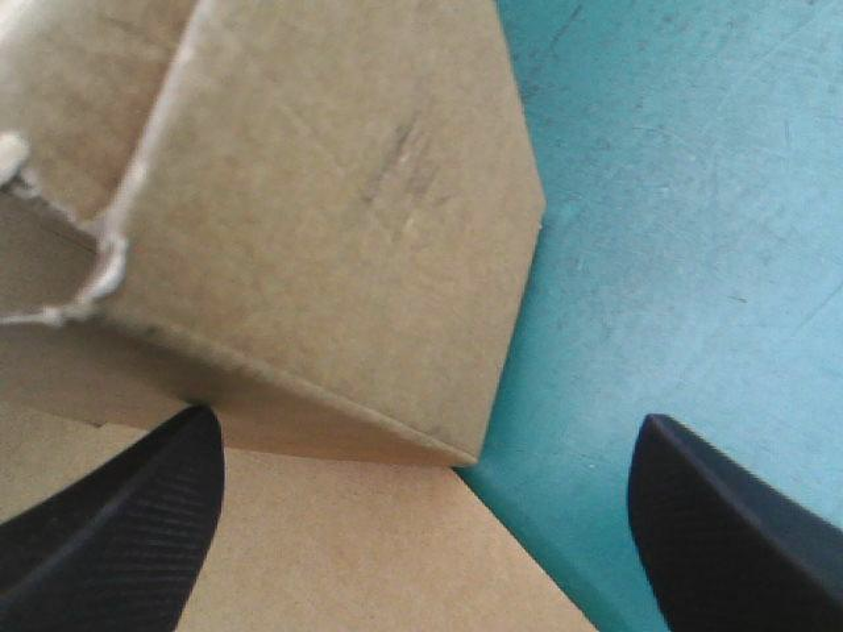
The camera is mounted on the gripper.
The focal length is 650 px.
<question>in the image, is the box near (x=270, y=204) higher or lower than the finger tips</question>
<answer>Higher.</answer>
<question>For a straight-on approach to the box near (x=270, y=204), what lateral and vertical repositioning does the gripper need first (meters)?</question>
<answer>Left 0.023 m, up 0.051 m.</answer>
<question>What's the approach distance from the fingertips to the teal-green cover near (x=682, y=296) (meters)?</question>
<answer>0.116 m.</answer>
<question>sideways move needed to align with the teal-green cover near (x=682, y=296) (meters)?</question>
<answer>Right 0.093 m.</answer>
